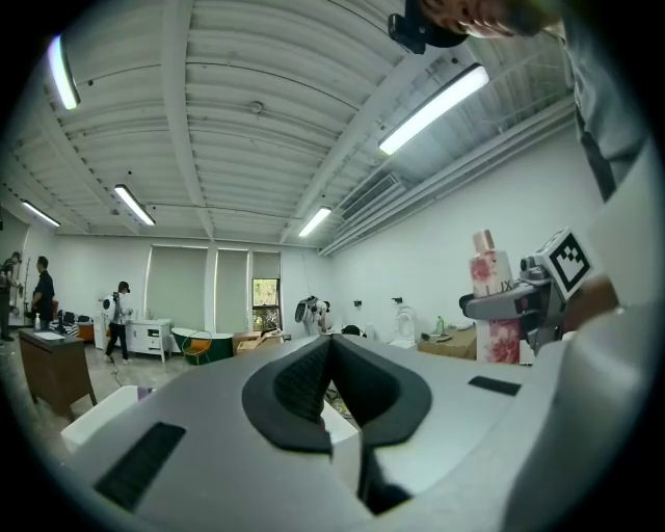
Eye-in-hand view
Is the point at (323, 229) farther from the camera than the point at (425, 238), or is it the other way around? The point at (323, 229)
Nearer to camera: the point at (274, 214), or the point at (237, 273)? The point at (274, 214)
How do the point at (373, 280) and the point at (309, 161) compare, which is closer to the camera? The point at (309, 161)
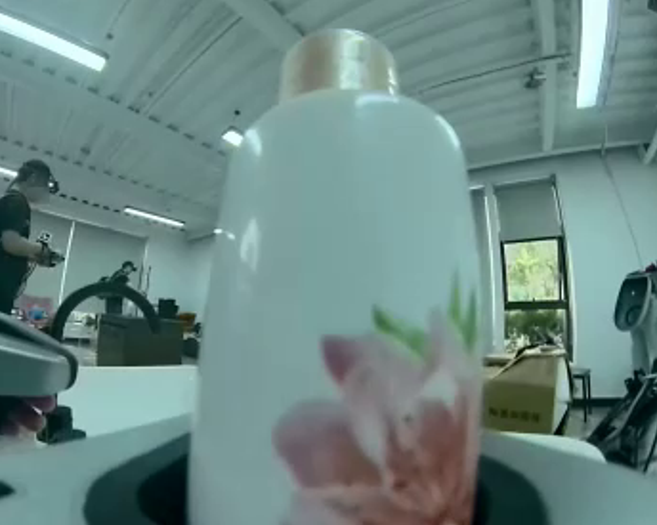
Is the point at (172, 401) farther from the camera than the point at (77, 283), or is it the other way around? The point at (77, 283)
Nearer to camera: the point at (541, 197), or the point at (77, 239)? The point at (541, 197)
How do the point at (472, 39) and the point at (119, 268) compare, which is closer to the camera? The point at (472, 39)
